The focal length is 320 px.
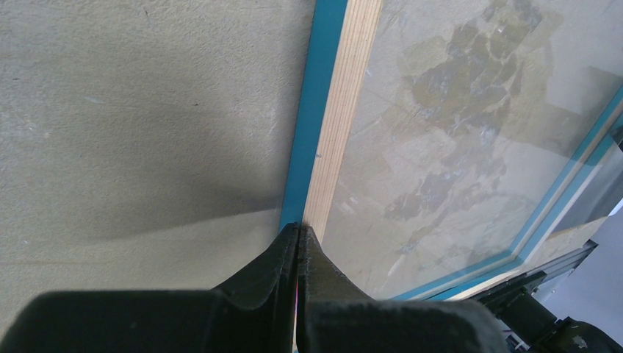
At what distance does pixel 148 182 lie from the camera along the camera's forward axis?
0.392 feet

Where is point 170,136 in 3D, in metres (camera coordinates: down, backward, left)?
(-0.016, -0.114, 0.053)

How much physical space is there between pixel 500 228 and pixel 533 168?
76 mm

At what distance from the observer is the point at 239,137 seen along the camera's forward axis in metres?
0.127

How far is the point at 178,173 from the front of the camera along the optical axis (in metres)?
0.123

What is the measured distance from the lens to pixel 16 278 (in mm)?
116

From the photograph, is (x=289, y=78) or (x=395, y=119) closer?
(x=289, y=78)

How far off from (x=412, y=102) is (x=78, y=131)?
0.143 meters

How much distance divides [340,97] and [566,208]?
1.241 ft

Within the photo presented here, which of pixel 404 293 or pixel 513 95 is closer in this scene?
pixel 513 95

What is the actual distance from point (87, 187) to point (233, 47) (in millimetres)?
71

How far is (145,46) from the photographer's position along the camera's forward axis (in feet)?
0.312

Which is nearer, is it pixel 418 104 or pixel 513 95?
pixel 418 104

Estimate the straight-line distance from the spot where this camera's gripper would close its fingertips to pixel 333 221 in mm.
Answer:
43

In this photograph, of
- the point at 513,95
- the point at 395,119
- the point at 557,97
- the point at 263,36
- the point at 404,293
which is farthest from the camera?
the point at 404,293

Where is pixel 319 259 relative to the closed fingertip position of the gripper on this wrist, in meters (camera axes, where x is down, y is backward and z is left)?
(0.001, 0.050, -0.009)

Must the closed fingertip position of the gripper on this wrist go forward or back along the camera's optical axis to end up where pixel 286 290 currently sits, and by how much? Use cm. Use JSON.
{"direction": "back", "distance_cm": 5.8}

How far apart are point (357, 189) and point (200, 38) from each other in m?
0.112

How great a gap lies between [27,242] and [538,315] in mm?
600

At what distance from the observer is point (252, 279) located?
3.27 inches

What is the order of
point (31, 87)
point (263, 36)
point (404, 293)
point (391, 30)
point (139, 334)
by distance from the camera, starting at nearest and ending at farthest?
1. point (139, 334)
2. point (31, 87)
3. point (263, 36)
4. point (391, 30)
5. point (404, 293)

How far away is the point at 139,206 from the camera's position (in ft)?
0.403

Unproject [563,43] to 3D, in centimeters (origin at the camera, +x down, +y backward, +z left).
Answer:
(-8.6, -19.7, -15.6)

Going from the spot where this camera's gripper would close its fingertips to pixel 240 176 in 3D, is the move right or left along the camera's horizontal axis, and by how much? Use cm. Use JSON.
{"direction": "left", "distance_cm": 2.5}

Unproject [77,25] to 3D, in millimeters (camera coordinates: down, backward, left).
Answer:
(-42, -85, 65)

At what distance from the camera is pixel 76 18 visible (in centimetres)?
8.4

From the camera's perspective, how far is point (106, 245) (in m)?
0.125
